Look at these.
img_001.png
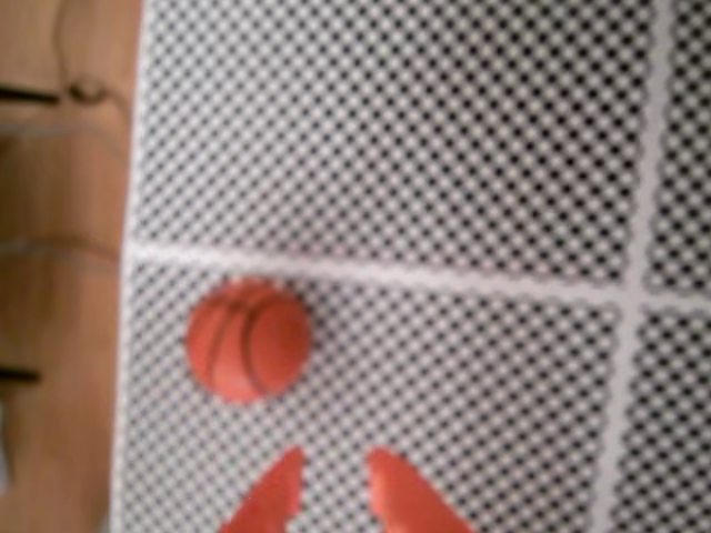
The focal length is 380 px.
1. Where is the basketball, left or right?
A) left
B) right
A
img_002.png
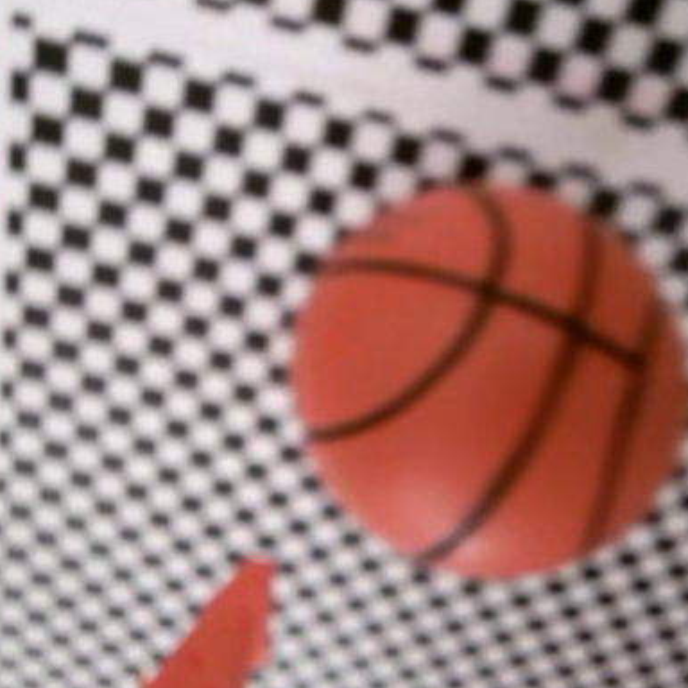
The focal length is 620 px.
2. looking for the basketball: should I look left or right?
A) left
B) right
B
